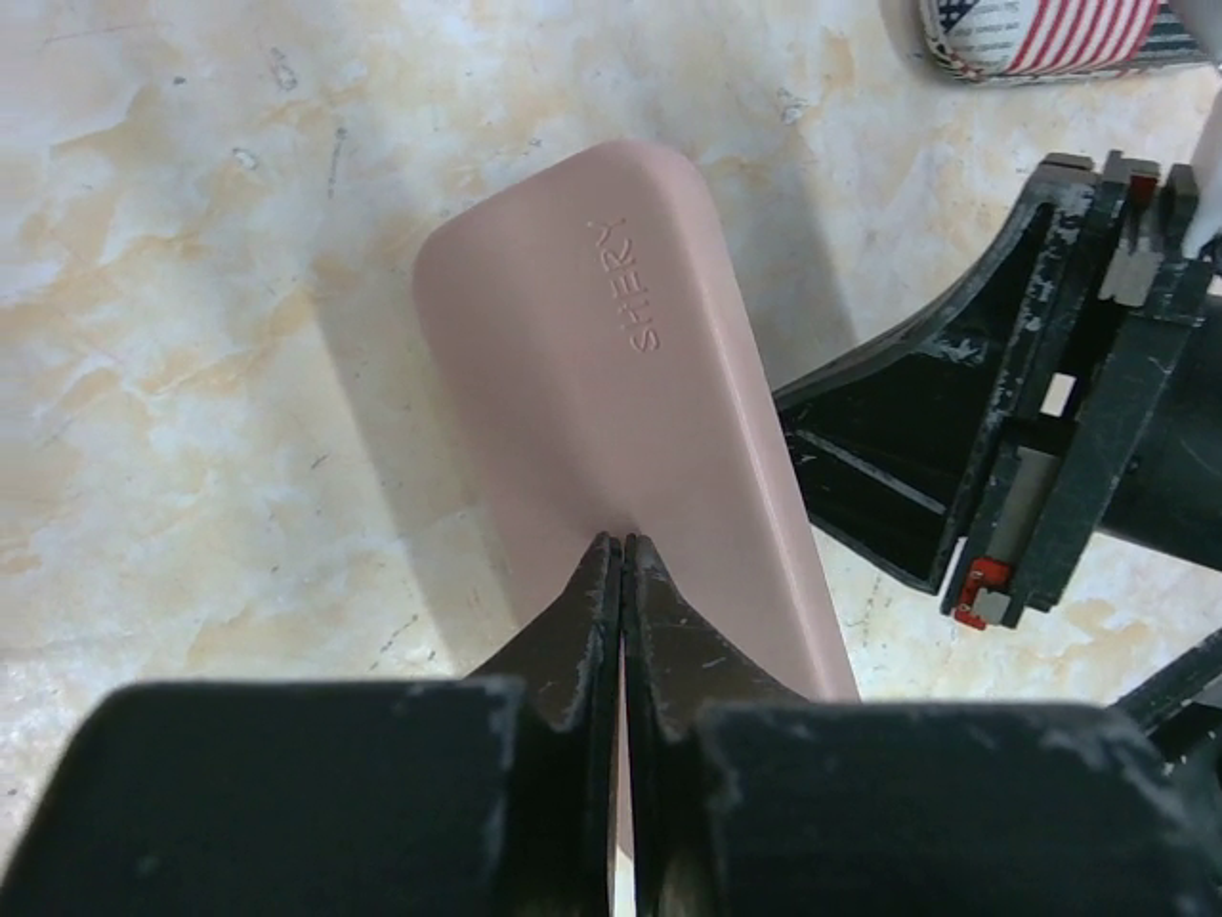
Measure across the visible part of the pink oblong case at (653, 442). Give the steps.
Real size ≈ 6.5 cm
Edges: (484, 493), (771, 408)
Size in the image = √((771 − 484)² + (493 − 408)²) = 299 px
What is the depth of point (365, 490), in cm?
20.5
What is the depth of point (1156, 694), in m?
0.327
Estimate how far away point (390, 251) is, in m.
0.205
